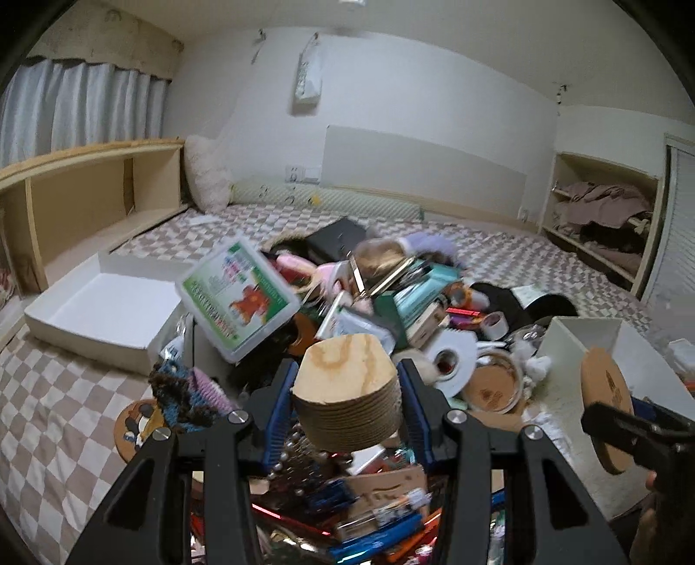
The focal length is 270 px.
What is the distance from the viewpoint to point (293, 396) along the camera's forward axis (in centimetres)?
9.8

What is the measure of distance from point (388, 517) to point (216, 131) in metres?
1.465

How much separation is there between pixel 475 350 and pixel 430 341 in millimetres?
56

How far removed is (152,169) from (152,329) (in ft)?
2.765

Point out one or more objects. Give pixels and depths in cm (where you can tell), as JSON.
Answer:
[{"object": "round holder", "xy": [493, 385], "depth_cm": 29.3}, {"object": "green-and-white plastic case", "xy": [239, 296], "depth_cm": 23.2}, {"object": "bed", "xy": [52, 413]}]

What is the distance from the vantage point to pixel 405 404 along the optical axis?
99 mm

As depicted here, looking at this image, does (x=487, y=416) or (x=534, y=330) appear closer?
(x=487, y=416)

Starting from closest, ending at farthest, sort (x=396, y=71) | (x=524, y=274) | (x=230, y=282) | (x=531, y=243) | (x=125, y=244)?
(x=230, y=282) → (x=125, y=244) → (x=524, y=274) → (x=396, y=71) → (x=531, y=243)

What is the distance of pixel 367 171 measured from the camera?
3.884 ft

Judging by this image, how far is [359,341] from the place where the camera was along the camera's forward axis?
0.412 ft

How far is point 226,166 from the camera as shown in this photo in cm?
99.4

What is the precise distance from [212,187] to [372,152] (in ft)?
2.434

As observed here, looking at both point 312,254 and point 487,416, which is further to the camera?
point 312,254

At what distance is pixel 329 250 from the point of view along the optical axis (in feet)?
1.432

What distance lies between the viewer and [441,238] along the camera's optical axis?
2.135 feet

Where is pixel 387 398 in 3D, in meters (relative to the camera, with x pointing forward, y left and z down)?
(0.095, -0.016, 0.038)

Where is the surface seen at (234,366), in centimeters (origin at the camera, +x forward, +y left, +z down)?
(24.5, 11.1, 6.8)

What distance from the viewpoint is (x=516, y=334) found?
14.88 inches
